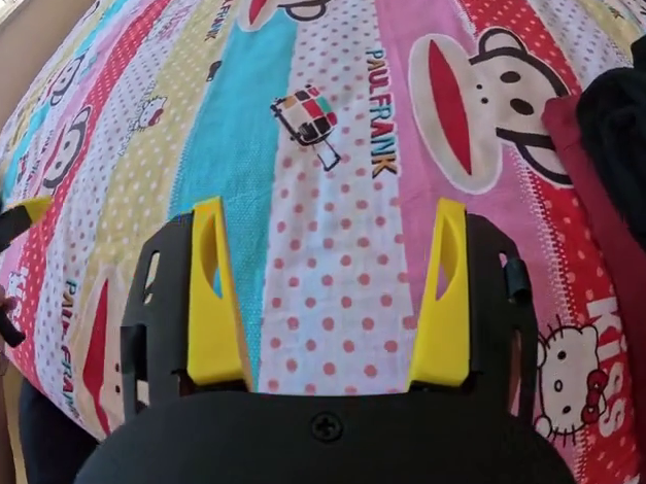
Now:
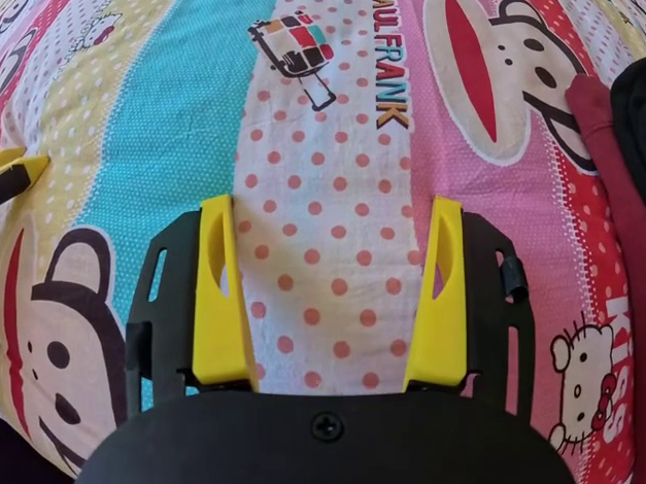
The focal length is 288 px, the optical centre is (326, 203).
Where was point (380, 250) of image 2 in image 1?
[377, 272]
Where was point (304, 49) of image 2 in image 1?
[314, 120]
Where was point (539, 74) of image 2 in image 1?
[514, 105]
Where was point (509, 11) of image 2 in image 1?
[488, 46]
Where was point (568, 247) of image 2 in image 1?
[542, 258]
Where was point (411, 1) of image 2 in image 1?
[399, 57]
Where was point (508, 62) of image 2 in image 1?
[484, 100]
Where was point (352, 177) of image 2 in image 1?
[355, 218]
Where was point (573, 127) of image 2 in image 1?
[549, 146]
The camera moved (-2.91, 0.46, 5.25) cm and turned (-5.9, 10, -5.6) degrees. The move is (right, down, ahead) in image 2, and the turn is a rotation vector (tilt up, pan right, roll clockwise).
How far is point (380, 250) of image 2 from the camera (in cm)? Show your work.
Same point in image 1: (377, 272)
Lens distortion: small
Without the rotation = (377, 272) rotated by (5.9, -10, 5.6) degrees = (320, 243)
Shift in x = 320 - 380 = -60 px
Pixels from centre = 320 - 326 = -6 px
Depth = (focal length * move right - pixels from centre * move ahead) / shift = (288 * (-2.91) - (-6) * 5.25) / (-60) = (-838.08 - (-31.5)) / (-60) = -806.58 / (-60) = 13.4 cm
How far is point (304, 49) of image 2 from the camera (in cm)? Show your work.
Same point in image 1: (314, 120)
Lens distortion: too large to triangulate
Depth by eye ~ 18.3 cm
